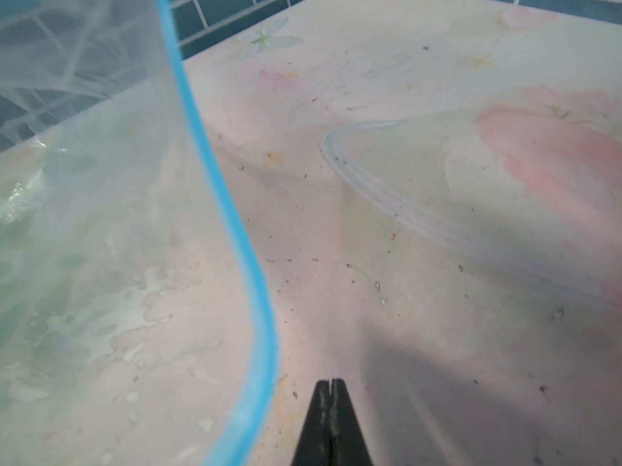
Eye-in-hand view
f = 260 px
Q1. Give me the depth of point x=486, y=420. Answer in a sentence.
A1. From the lens, point x=486, y=420 is about 4.2 inches away.

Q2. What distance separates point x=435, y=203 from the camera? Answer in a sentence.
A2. From the lens, point x=435, y=203 is about 6.8 inches away.

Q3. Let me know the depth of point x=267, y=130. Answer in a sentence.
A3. The range from the camera to point x=267, y=130 is 10.4 inches.

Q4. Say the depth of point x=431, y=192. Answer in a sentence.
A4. In this image, the depth of point x=431, y=192 is roughly 7.1 inches.

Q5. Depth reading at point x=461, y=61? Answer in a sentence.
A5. The camera depth at point x=461, y=61 is 10.3 inches.

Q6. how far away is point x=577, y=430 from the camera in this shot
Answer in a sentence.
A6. The photo places point x=577, y=430 at a depth of 3.8 inches.

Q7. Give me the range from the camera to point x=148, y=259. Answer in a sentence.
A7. From where the picture was taken, point x=148, y=259 is about 8.0 inches away.

